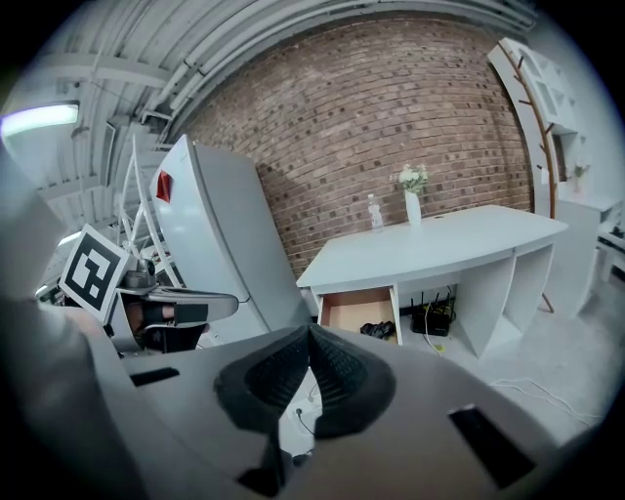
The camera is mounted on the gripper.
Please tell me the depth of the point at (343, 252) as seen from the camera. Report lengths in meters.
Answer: Maybe 0.69 m.
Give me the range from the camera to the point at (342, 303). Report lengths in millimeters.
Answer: 628 mm.
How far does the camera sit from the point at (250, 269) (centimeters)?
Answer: Close to 71 cm.
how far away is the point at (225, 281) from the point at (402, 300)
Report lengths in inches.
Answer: 44 in or so.
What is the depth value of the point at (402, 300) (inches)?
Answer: I'd say 37 in.
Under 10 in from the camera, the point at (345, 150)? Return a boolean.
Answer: False
